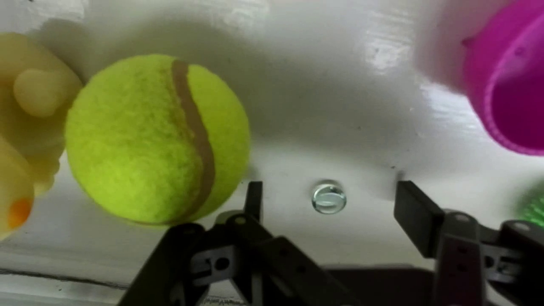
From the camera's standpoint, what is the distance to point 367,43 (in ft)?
0.418

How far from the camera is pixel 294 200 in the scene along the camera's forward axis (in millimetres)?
178

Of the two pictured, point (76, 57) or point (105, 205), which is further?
point (76, 57)

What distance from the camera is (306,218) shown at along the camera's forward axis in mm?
185

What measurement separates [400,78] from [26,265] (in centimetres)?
26.8

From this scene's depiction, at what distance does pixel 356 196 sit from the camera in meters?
0.175

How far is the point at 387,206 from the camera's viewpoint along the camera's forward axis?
17.8 centimetres

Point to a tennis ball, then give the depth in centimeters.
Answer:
(157, 140), 9.2 centimeters

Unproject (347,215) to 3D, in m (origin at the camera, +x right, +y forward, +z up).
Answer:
(0.043, 0.183, -0.035)

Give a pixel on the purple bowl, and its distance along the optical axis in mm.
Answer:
(482, 72), 105 mm

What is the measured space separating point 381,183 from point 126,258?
0.174 meters

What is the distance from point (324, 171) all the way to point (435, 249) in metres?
0.062

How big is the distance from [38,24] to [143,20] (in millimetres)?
44

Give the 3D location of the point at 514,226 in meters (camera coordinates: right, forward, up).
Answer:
(0.086, 0.112, -0.026)

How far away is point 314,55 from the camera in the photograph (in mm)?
131

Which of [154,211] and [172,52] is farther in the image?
[172,52]

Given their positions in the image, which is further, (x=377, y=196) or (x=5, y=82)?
(x=377, y=196)

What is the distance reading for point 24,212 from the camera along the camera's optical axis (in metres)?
0.086

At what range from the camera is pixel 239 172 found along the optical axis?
0.372ft
